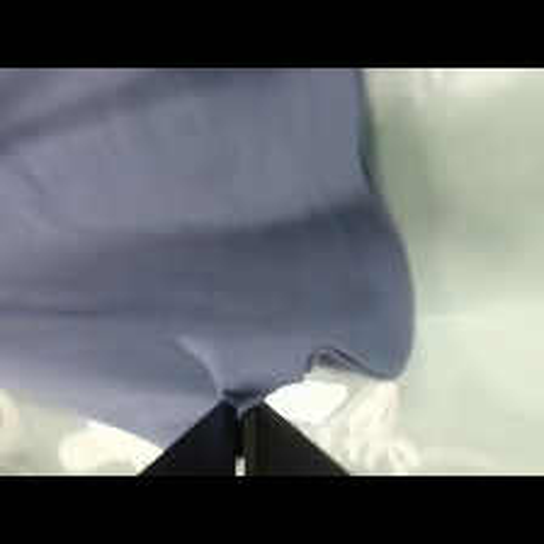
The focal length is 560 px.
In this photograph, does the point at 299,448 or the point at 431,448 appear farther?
the point at 431,448

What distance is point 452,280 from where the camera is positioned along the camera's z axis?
0.590 ft

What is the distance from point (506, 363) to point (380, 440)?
0.069 metres

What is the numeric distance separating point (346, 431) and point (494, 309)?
0.300 ft

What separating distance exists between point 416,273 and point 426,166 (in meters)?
0.037

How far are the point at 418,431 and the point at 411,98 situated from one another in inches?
4.86

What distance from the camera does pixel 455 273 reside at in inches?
7.02

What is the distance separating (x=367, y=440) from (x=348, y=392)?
24 millimetres

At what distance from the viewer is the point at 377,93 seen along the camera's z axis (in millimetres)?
172

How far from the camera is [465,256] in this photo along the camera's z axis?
6.81 inches

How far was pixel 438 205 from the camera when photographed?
172 mm

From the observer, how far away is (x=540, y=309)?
164 mm

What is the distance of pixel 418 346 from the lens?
201 millimetres

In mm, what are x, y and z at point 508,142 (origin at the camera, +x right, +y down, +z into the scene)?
(75, -44, 153)

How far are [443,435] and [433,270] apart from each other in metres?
0.068

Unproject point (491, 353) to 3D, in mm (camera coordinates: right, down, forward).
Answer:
(84, 17, 183)

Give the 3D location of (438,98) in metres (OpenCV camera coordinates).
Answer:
(0.058, -0.059, 0.161)

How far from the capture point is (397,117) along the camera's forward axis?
17.1 centimetres

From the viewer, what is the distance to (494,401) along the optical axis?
19.1 cm
